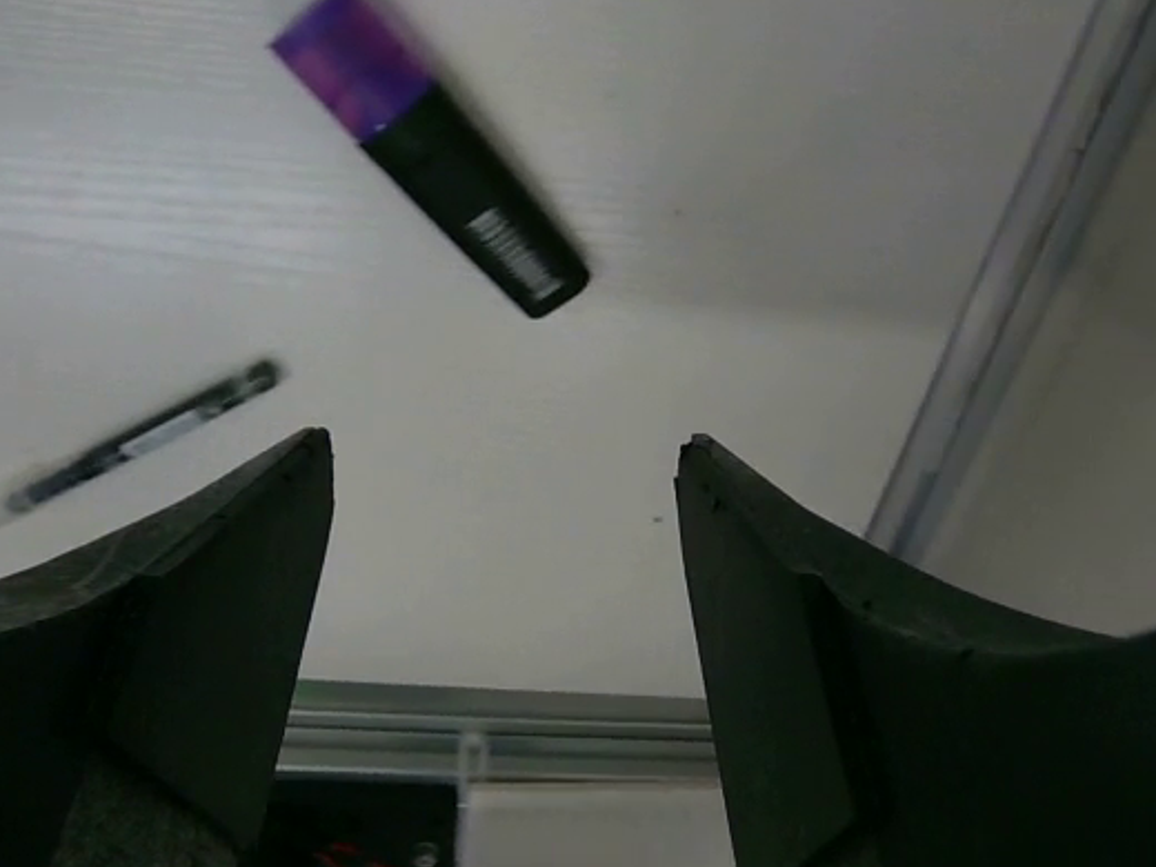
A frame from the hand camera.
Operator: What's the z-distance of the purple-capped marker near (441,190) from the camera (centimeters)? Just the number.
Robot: 22.9
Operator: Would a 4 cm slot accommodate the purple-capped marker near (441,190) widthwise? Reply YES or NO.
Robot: YES
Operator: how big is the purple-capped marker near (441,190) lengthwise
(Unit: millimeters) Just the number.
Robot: 102
